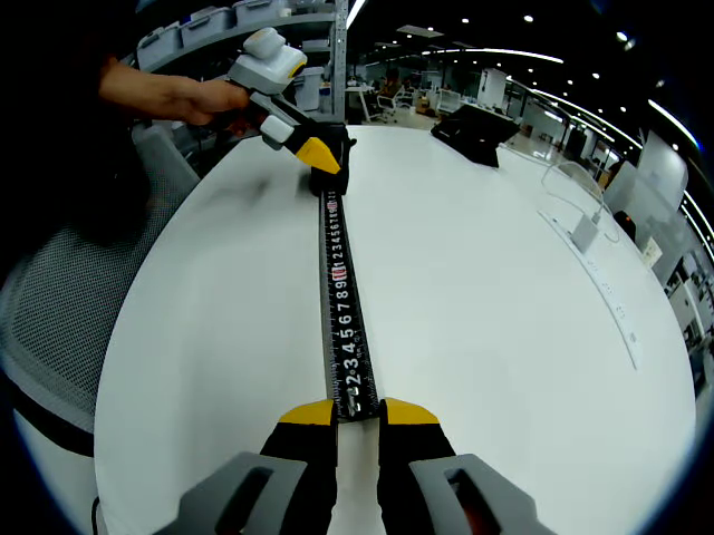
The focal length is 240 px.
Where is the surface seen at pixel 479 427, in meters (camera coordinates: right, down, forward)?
(0.076, 0.092, 0.116)

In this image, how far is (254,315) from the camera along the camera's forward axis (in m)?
0.16

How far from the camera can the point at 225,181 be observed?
0.32m

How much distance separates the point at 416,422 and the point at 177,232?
31.6 centimetres

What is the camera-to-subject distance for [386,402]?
0.317 ft

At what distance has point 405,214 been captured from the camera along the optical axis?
0.834 ft

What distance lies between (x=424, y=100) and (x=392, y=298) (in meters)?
5.42

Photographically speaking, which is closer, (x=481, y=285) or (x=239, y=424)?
(x=239, y=424)

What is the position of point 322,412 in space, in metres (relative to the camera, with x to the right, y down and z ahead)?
(-0.015, 0.053, 0.086)

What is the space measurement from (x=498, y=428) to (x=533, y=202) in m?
0.40

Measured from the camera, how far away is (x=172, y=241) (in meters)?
0.22

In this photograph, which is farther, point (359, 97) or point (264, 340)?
point (359, 97)

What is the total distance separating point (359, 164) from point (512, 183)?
1.011 feet

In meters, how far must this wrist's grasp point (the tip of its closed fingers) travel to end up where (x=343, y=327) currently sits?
0.04

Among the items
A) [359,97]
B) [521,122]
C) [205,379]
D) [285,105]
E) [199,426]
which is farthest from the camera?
[521,122]

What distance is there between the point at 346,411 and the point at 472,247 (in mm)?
199

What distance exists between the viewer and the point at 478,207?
282 millimetres

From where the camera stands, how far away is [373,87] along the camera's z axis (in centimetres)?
303.4

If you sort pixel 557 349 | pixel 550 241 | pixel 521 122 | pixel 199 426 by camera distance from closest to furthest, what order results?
1. pixel 199 426
2. pixel 557 349
3. pixel 550 241
4. pixel 521 122

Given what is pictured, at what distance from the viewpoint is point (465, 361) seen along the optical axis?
146 millimetres

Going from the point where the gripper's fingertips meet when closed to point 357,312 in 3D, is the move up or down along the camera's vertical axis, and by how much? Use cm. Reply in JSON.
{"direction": "up", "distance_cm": 4.2}

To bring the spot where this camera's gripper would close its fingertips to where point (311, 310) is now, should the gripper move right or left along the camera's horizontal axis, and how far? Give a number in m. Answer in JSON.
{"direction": "left", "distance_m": 0.039}

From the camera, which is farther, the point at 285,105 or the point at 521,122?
the point at 521,122

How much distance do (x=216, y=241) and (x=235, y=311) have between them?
0.335 feet

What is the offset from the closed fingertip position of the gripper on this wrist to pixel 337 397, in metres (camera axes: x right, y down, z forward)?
(-0.015, -0.003, -0.014)

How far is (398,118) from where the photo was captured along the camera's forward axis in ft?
11.44

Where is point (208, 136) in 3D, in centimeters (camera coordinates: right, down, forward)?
(-75.1, -72.6, 82.3)
